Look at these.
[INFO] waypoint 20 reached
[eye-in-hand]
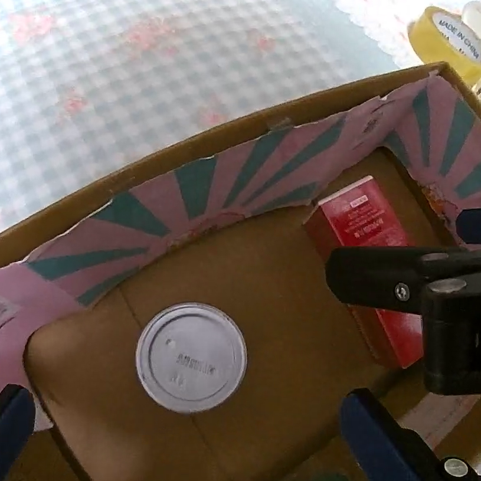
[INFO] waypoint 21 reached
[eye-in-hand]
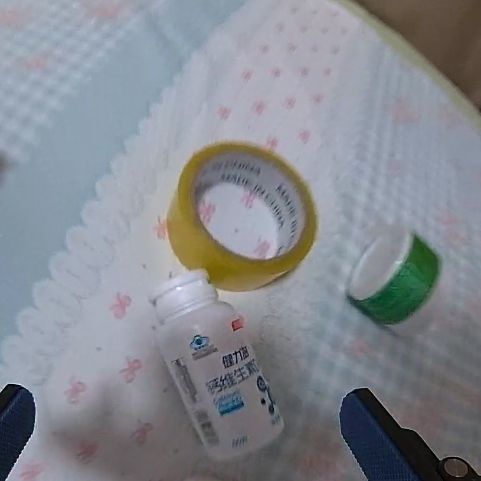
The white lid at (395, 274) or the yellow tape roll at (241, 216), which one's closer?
The white lid
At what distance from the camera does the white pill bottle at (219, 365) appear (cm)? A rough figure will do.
About 17 cm
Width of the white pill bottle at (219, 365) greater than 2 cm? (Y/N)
Y
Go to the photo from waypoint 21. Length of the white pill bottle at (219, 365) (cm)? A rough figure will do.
About 10 cm
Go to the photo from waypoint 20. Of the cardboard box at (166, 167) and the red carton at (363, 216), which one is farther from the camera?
The red carton
